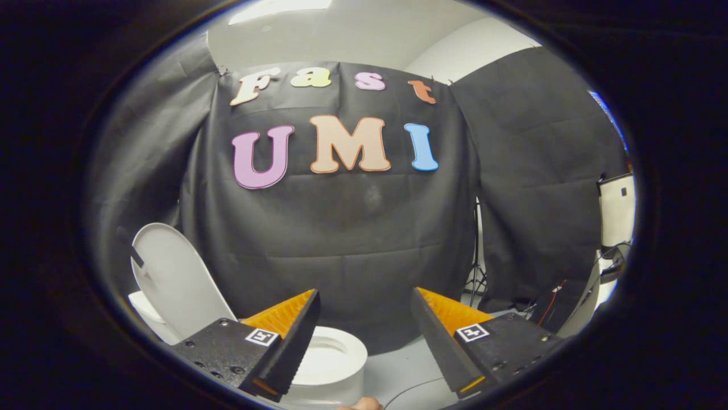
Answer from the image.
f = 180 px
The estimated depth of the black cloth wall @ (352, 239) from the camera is 68.0 cm.
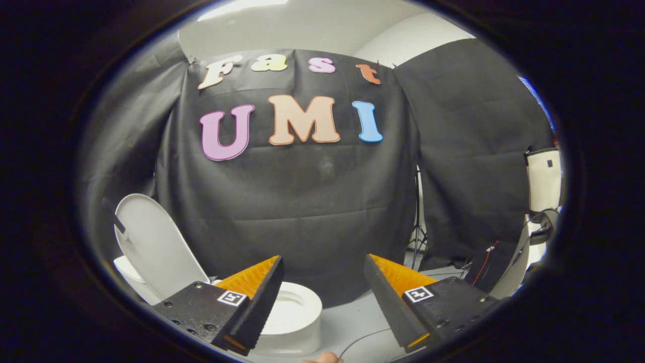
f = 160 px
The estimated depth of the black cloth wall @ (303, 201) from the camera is 68.5 cm.
